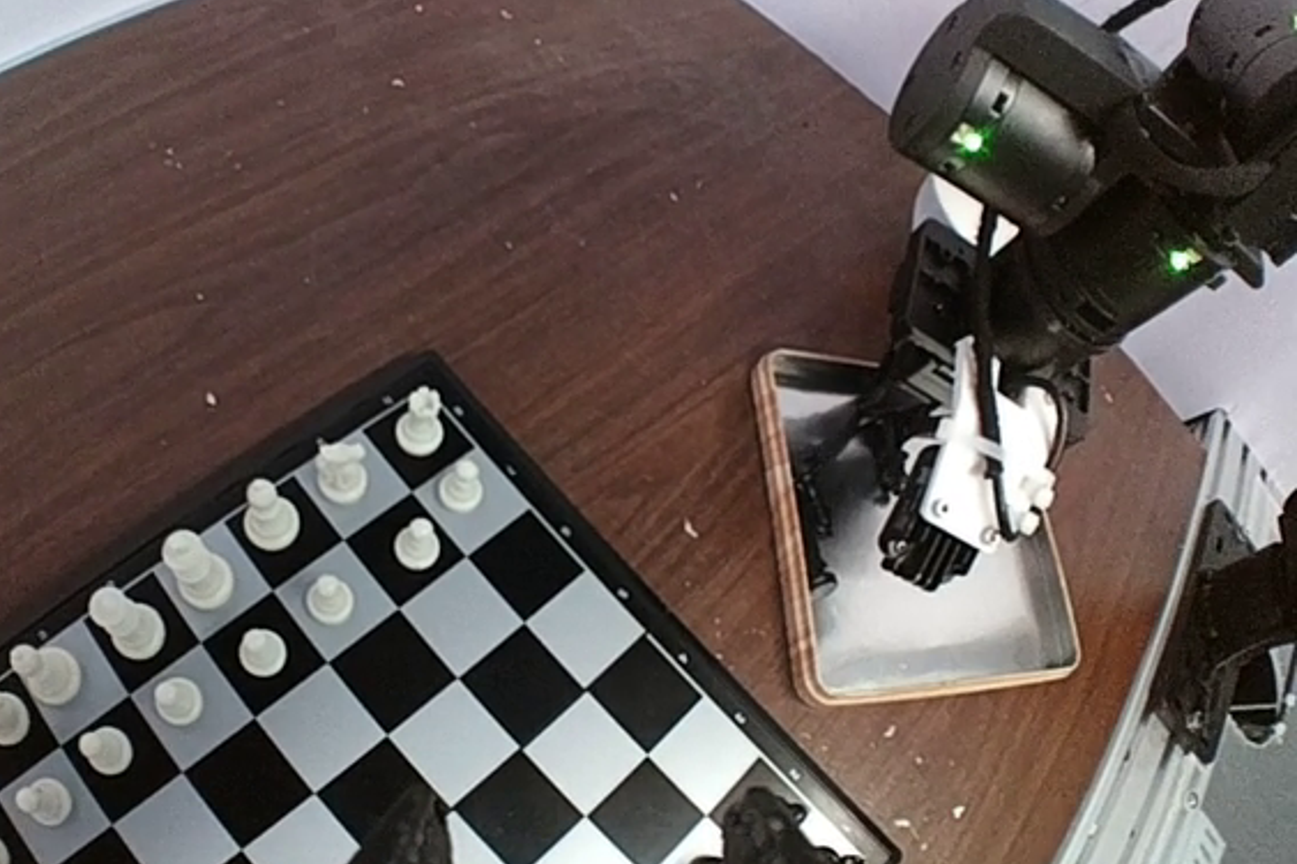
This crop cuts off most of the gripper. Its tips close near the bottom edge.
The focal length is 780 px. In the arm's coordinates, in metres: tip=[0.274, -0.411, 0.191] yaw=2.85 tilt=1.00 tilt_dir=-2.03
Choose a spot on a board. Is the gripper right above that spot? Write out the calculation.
Board: pixel (517, 676)
Where the gripper would land: (455, 840)
Gap right in the image: about 0.017 m
Gap up in the image: about 0.058 m
Image right, in the arm's axes = (cos(yaw), sin(yaw)) = (cos(2.85), sin(2.85)) = (-0.958, 0.287)
Image up, in the arm's axes = (-sin(yaw), cos(yaw)) = (-0.287, -0.958)
Move = gap right * image right + gap up * image up = 0.017 * (-0.958, 0.287) + 0.058 * (-0.287, -0.958) = (-0.033, -0.051) m
New position = tip + move = (0.274, -0.411) + (-0.033, -0.051) = (0.241, -0.462) m
Distance to move = sqrt((-0.033)^2 + (-0.051)^2) = 0.061 m
Lined up (within 0.02 m)? 0.061 >= 0.02, so no
